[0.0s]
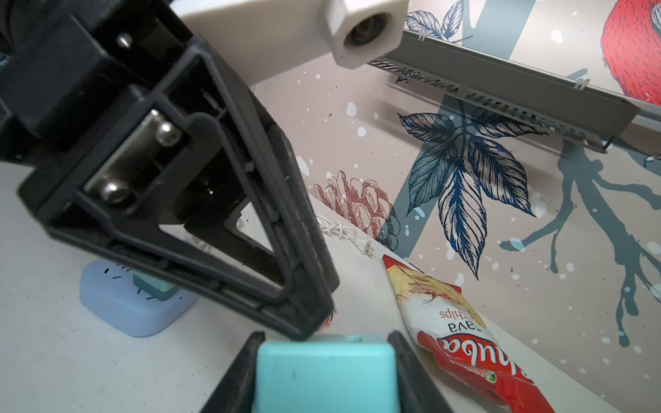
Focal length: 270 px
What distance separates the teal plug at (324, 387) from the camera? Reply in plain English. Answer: The teal plug at (324, 387) is at a depth of 0.075 m.
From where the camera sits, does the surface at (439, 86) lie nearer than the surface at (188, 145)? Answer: Nope
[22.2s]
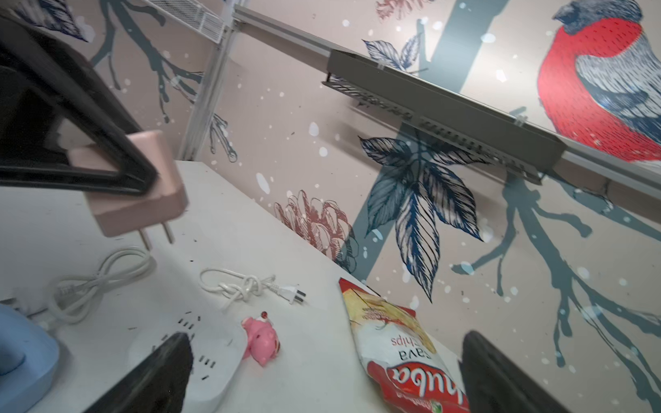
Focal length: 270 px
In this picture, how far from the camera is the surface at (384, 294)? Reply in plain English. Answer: From where the picture was taken, the surface at (384, 294) is about 0.646 m away.
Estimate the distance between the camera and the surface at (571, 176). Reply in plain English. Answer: Along the camera's viewing axis, the surface at (571, 176) is 0.499 m out.
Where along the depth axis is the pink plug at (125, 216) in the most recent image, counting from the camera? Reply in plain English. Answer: The pink plug at (125, 216) in the most recent image is at a depth of 0.142 m.
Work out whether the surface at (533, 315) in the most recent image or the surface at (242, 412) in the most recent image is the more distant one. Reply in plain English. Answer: Given the surface at (533, 315) in the most recent image and the surface at (242, 412) in the most recent image, the farther one from the lens is the surface at (533, 315) in the most recent image.
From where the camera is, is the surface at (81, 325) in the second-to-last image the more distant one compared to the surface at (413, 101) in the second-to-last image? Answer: Nope
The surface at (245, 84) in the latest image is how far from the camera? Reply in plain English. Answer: The distance between the camera and the surface at (245, 84) in the latest image comes out to 0.763 m.
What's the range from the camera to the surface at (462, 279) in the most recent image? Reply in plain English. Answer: In camera coordinates, the surface at (462, 279) in the most recent image has a depth of 0.586 m.
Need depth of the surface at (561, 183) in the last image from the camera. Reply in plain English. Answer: The surface at (561, 183) in the last image is at a depth of 0.506 m.
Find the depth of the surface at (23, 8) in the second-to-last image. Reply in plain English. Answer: The range from the camera to the surface at (23, 8) in the second-to-last image is 0.095 m.
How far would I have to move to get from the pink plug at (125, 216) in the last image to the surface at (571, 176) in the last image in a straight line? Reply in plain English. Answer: Taking depth into account, the pink plug at (125, 216) in the last image and the surface at (571, 176) in the last image are 0.653 m apart.
